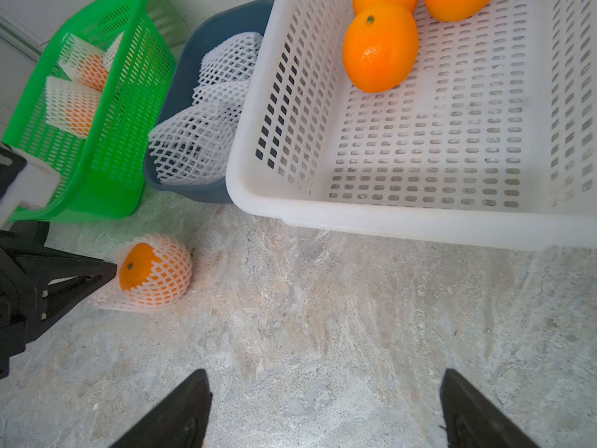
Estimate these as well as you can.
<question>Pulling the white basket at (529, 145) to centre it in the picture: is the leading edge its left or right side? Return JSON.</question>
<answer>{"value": "left"}</answer>
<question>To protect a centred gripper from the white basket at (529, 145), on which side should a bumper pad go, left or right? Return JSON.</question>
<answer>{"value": "right"}</answer>
